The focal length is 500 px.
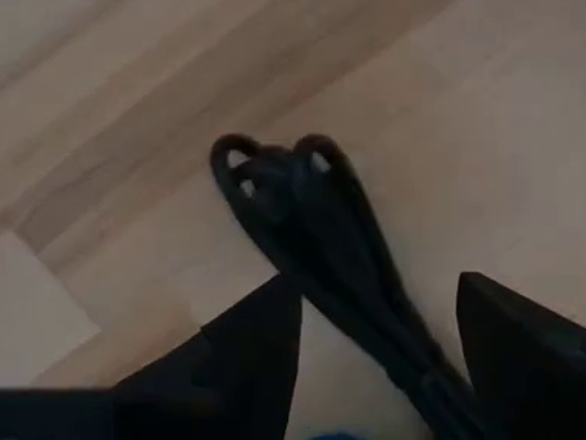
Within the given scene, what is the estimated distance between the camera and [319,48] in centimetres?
13.3

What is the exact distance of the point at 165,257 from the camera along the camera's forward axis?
15.2 cm

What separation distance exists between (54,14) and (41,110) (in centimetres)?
2.6

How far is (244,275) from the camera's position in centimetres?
15.2

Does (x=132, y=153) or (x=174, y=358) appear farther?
(x=132, y=153)

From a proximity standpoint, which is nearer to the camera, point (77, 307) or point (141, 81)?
point (141, 81)

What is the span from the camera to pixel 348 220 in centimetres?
13.1

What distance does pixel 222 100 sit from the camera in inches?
5.44

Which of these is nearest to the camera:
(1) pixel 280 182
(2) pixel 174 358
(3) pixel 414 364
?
(2) pixel 174 358

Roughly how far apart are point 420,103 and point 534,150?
1.43 inches

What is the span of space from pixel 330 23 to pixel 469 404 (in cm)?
11.8

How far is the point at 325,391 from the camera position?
0.162m

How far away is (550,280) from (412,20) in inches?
3.48

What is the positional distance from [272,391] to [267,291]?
0.74 inches

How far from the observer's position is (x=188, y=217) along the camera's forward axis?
148 millimetres

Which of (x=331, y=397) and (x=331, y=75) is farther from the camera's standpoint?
(x=331, y=397)

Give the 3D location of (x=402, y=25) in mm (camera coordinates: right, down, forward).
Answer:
(29, -52, 129)

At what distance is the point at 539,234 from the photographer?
0.143 metres

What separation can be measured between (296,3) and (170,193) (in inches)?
2.49

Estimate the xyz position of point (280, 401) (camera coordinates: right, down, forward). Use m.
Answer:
(-0.002, 0.031, 0.086)

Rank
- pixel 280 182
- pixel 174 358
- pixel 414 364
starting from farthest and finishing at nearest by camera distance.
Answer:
1. pixel 414 364
2. pixel 280 182
3. pixel 174 358

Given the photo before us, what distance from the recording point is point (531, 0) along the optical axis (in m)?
0.125

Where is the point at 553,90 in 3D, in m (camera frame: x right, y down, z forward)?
(0.073, -0.036, 0.131)
